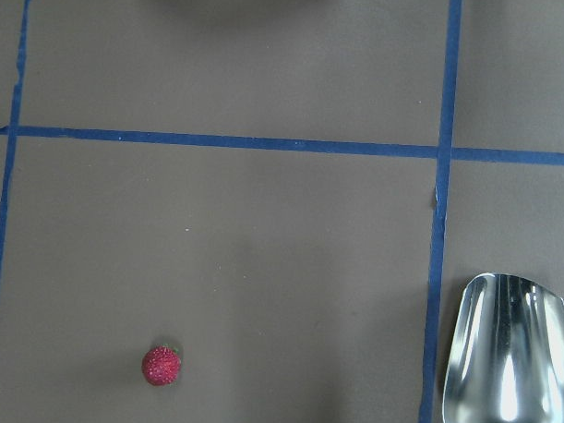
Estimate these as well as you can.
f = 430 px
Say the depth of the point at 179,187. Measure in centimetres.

Maybe 38.3 cm.

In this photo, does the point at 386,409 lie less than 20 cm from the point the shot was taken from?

No.

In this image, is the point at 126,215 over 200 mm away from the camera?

Yes.

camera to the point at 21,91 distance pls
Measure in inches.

It's 16.3 in away.

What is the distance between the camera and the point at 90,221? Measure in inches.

About 15.6 in from the camera.

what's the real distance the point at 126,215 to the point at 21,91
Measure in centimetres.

roughly 16.5 cm

